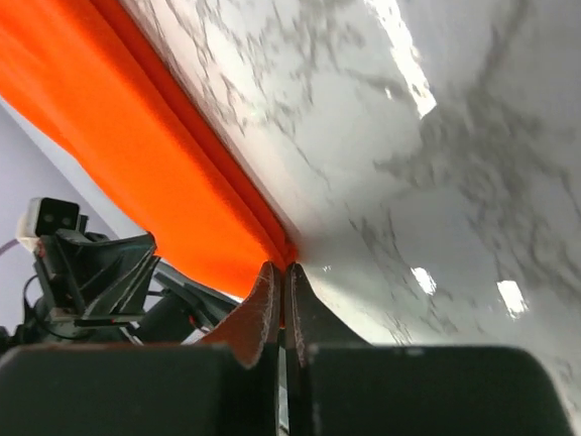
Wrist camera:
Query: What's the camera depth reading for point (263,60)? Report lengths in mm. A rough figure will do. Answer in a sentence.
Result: Point (263,60) has a depth from the camera of 86mm.
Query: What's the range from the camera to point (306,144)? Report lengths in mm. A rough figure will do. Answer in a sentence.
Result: Point (306,144) appears at a camera distance of 96mm.
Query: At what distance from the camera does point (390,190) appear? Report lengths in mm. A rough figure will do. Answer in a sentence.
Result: The distance between the lens and point (390,190) is 85mm.
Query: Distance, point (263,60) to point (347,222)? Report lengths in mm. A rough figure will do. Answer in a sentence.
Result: The 3D distance between point (263,60) and point (347,222) comes to 47mm.
